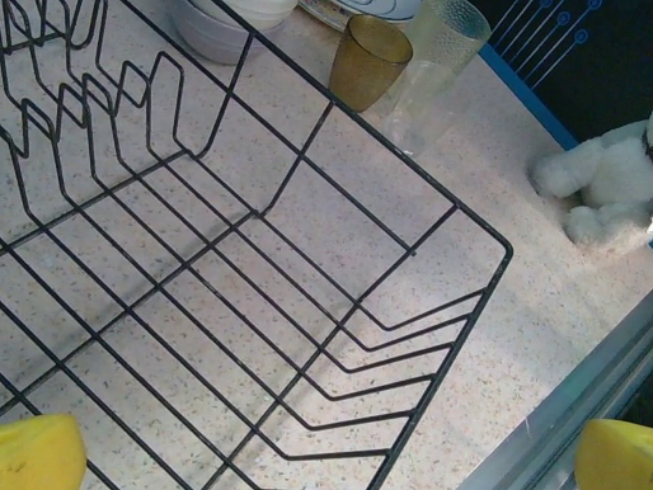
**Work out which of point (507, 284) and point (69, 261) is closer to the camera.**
point (69, 261)

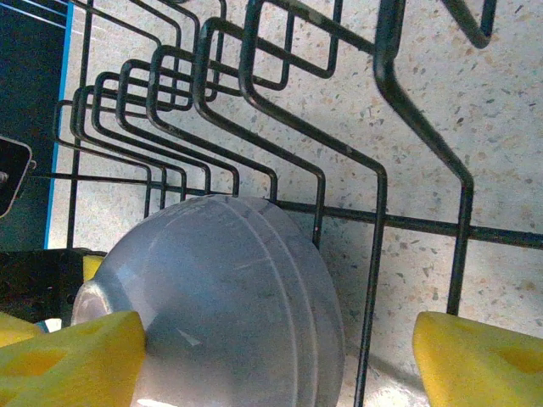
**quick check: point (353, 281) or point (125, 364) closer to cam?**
point (125, 364)

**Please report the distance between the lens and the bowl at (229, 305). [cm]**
8.7 cm

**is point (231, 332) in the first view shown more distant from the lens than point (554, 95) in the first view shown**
no

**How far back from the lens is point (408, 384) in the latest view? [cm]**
12.8 cm

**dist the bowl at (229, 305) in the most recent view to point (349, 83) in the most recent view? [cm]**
11.5 cm

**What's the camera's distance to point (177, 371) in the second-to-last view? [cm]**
32.4 cm

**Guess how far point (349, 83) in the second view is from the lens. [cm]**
15.2 cm

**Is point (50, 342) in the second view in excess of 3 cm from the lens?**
yes

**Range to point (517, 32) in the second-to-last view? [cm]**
76.0 cm

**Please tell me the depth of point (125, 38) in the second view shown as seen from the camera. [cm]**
34.4 cm

